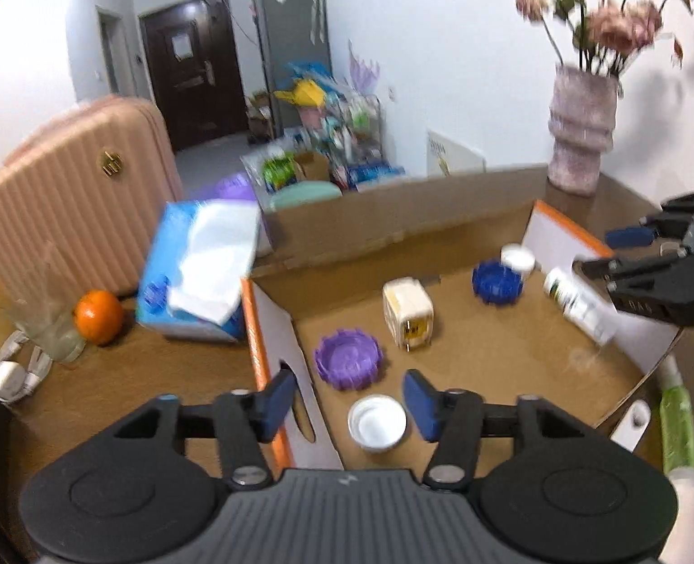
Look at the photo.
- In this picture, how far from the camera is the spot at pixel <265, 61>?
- 230.8 cm.
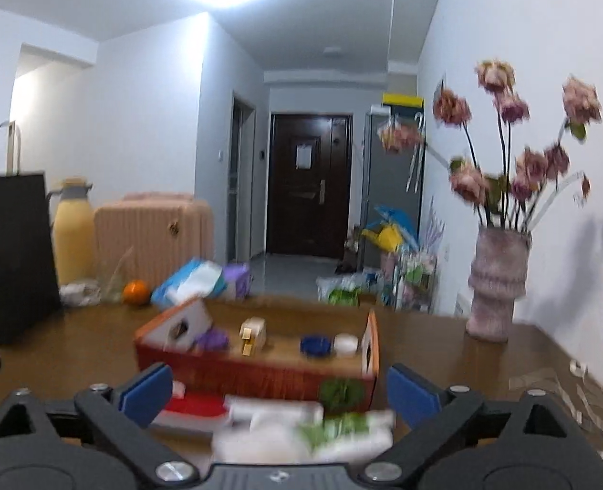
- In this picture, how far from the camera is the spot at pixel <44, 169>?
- 327.3 cm.
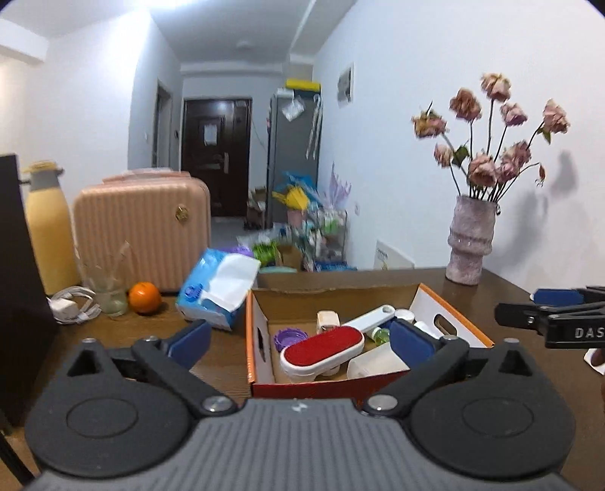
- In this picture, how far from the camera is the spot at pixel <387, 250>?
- 160.3 cm.
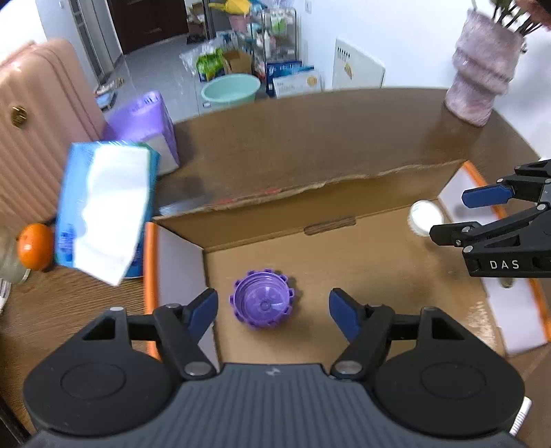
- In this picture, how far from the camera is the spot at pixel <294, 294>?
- 23.1 cm.
